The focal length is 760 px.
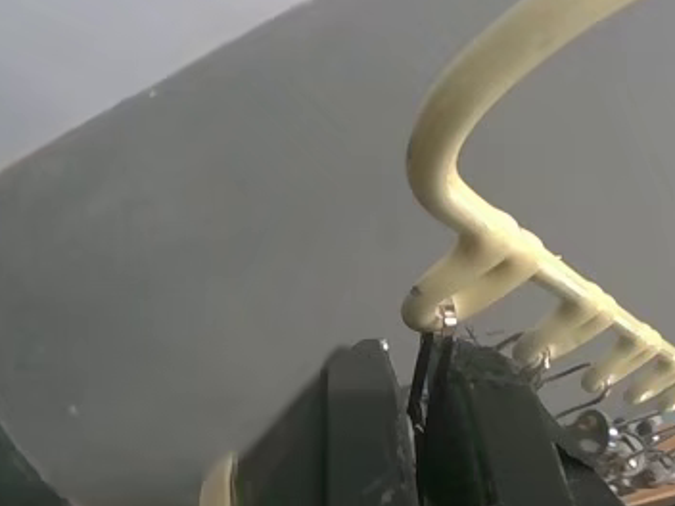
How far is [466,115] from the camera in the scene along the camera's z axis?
78 millimetres

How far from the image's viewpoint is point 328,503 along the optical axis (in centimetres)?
6.4

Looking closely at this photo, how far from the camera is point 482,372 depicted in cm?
8.2

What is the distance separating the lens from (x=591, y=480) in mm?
71

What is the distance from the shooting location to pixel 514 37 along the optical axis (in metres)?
0.07

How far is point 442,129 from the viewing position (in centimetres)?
8.0
